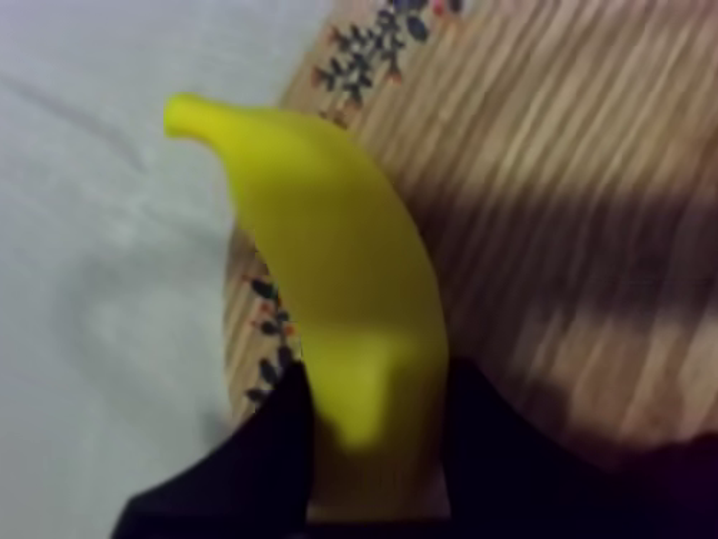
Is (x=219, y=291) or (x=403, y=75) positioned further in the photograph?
(x=219, y=291)

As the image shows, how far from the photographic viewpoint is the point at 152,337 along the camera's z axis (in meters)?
0.223

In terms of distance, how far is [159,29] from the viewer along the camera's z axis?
8.29 inches

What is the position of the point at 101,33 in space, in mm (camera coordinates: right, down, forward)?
(-123, -112, 225)

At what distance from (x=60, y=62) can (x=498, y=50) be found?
213 millimetres

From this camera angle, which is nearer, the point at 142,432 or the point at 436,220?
the point at 436,220

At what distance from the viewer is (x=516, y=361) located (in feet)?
0.541

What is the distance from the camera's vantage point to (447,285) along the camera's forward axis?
0.170 m

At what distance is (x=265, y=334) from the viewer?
18.3cm

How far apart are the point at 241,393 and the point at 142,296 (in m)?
0.068

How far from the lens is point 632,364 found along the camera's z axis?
0.151m

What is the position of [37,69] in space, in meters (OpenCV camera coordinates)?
(-0.171, -0.107, 0.245)

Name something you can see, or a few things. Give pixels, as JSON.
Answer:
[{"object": "banana", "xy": [346, 287]}]

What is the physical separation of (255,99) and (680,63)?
0.476 ft

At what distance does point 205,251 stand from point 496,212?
0.362 feet

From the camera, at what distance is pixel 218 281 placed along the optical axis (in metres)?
0.207

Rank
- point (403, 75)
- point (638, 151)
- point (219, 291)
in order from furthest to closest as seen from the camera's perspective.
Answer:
1. point (219, 291)
2. point (403, 75)
3. point (638, 151)

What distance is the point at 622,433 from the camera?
0.153 m
